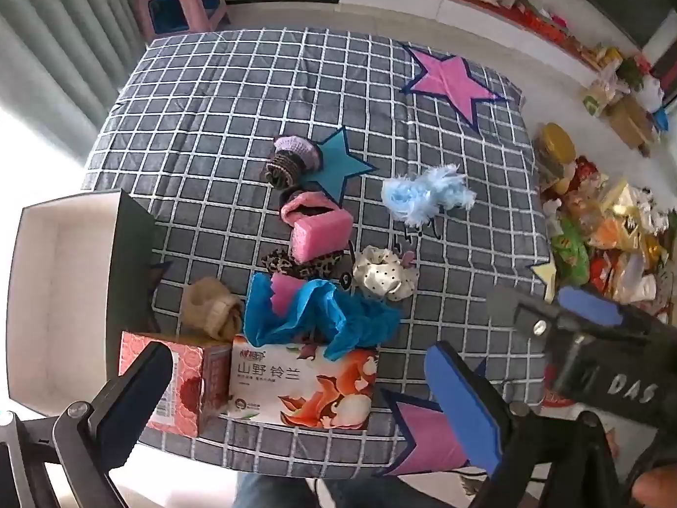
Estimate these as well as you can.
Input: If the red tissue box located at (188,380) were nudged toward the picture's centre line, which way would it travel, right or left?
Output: right
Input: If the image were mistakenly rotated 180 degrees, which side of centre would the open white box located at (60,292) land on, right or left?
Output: right
